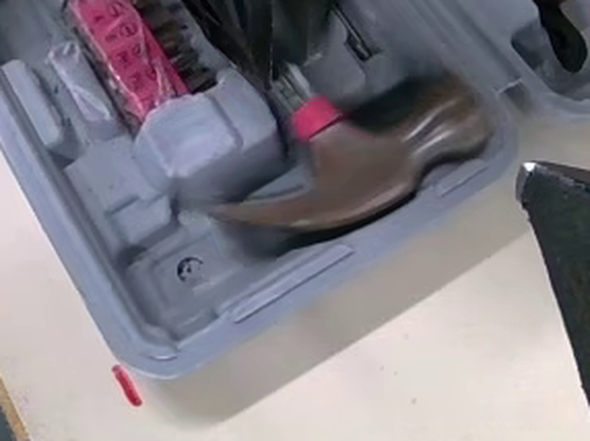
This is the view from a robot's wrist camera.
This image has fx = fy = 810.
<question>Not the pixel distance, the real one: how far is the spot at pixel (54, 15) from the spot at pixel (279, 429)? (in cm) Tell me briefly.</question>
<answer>Roughly 13.4 cm.</answer>
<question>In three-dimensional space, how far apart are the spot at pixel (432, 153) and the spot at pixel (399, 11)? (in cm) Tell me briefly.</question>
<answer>4.2 cm</answer>
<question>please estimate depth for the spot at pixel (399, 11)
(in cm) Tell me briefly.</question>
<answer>Close to 22.7 cm.</answer>
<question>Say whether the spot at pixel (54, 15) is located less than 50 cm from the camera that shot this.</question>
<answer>Yes</answer>
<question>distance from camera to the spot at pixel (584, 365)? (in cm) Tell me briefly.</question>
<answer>About 9.7 cm.</answer>
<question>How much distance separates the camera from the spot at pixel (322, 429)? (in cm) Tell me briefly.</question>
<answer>Around 21.7 cm.</answer>
